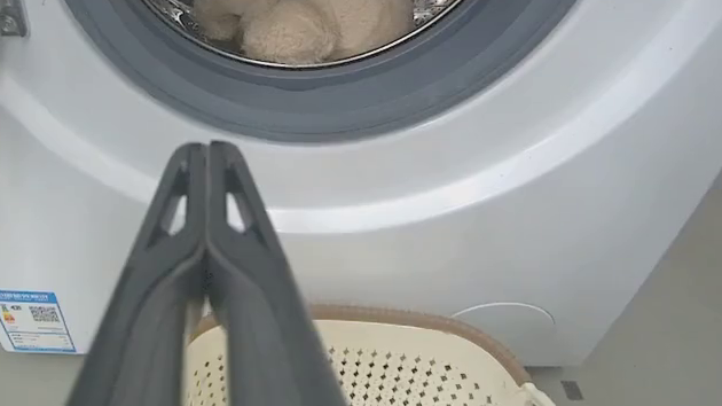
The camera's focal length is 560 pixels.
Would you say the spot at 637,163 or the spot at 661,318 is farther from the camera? the spot at 661,318
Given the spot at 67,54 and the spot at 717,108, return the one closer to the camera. the spot at 67,54
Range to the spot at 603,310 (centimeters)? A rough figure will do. 59 cm
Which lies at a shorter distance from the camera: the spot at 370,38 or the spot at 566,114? the spot at 566,114
